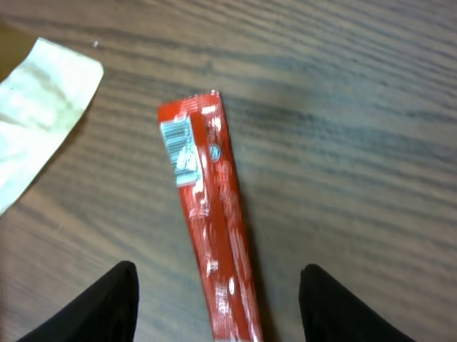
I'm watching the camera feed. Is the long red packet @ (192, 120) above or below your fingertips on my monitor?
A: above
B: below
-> A
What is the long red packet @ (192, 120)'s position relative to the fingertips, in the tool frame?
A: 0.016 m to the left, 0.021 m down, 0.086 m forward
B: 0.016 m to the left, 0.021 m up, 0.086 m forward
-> B
